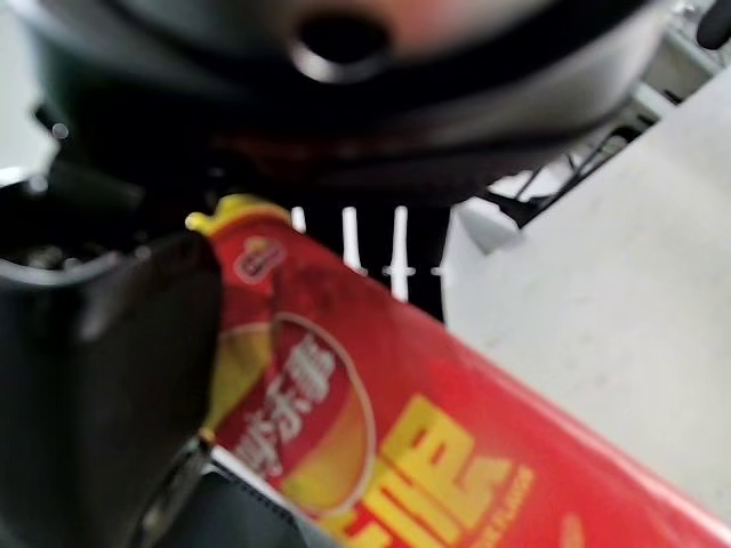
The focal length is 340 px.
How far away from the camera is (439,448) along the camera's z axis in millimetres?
71

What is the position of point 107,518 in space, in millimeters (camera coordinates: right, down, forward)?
(-48, 44, 64)

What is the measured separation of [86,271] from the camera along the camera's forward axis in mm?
50

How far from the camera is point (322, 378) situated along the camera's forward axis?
0.246ft

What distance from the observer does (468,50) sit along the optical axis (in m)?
0.05

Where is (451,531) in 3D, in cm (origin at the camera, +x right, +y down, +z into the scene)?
(1.8, 5.0, 7.0)

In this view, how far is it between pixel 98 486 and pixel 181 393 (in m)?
0.02

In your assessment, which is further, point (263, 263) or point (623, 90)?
point (263, 263)

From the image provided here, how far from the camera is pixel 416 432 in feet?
0.24

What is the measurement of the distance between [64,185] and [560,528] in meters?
0.11

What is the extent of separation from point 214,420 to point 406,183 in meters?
0.07

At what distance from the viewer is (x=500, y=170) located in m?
0.07

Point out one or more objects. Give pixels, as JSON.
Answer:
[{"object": "red can", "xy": [458, 456]}]

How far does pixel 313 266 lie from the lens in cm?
7.9

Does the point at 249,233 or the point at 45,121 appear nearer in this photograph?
the point at 45,121

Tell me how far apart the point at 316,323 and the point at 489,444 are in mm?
44

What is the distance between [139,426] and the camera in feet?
0.21
